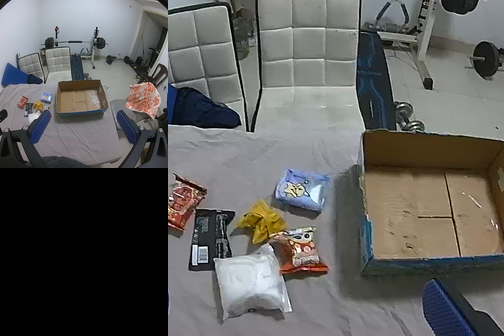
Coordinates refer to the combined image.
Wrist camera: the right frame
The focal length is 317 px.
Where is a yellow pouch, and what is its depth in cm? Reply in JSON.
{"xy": [262, 222], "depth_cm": 56.7}
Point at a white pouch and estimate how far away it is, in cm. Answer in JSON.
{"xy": [251, 287], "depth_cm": 48.7}
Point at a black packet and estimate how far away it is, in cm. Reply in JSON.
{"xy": [210, 238], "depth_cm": 58.0}
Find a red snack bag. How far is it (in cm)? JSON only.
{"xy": [179, 202], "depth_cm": 60.6}
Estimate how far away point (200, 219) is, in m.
0.603
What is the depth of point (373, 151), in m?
0.627
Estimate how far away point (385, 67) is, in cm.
178.3
